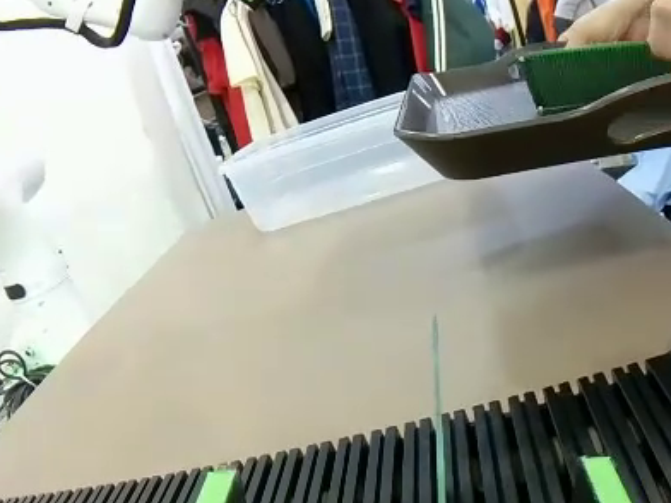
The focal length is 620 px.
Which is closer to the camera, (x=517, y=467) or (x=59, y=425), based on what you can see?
(x=517, y=467)

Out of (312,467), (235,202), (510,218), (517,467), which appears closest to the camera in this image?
(517,467)

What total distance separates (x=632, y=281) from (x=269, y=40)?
1.778 metres

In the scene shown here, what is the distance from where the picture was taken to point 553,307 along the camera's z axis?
13.86 inches

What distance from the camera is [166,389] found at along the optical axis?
0.436 metres

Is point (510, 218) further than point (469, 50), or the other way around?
point (469, 50)

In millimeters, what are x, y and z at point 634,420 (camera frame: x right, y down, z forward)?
(123, 69, 226)

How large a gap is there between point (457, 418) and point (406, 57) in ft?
5.720

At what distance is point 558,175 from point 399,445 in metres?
0.439

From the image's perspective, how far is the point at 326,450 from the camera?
0.277 m

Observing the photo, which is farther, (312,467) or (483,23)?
(483,23)

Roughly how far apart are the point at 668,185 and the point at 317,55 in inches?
46.95

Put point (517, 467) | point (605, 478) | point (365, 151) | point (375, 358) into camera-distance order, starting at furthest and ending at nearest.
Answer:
point (365, 151) > point (375, 358) > point (517, 467) > point (605, 478)

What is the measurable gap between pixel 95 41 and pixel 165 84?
1.312m

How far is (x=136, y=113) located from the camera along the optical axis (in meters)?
1.929

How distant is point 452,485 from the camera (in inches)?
9.08

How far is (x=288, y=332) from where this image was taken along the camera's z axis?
0.458 m

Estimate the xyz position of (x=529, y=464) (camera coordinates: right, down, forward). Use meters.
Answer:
(0.075, 0.083, 0.223)

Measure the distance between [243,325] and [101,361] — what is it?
0.158 metres

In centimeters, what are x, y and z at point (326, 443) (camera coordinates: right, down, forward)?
(-0.5, 9.1, 28.3)

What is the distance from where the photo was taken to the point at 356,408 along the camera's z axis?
32.2 centimetres

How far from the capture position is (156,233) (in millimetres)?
2031

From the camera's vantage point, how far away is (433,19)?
69.54 inches
